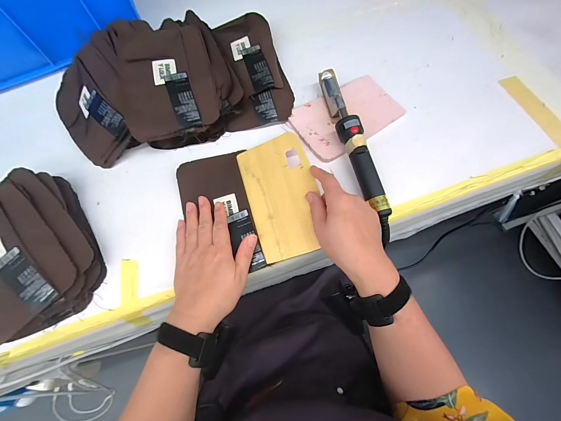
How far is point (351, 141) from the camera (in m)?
0.398
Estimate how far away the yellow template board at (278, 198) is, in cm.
38.9
